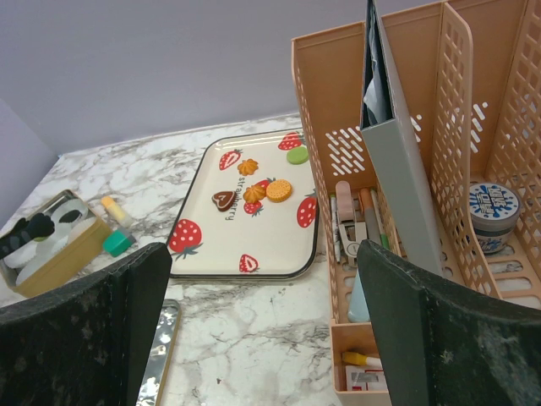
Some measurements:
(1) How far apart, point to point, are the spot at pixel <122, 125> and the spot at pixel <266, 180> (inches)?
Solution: That's roughly 19.3in.
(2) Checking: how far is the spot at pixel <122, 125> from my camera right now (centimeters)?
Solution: That's 88.2cm.
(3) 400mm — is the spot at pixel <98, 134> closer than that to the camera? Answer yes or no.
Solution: no
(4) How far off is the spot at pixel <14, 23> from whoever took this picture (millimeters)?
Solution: 708mm or so.
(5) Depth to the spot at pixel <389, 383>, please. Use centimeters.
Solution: Its depth is about 11.0cm.
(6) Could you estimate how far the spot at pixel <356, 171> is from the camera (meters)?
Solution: 0.512m from the camera.
